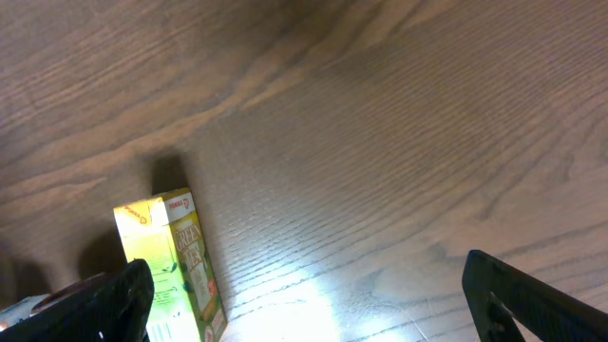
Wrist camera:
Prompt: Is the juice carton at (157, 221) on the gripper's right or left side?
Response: Left.

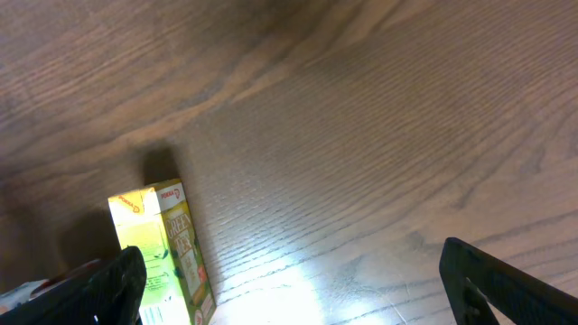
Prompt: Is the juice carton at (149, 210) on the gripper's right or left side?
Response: Left.

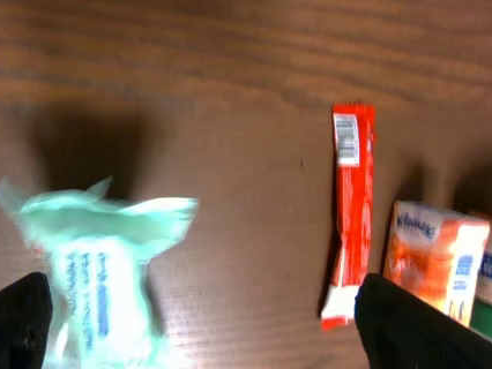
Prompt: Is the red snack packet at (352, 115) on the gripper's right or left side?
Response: Right.

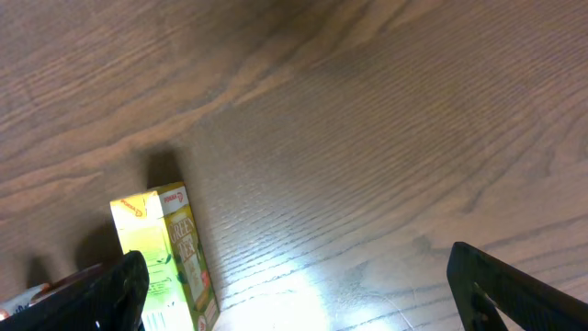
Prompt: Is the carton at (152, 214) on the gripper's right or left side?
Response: Left.

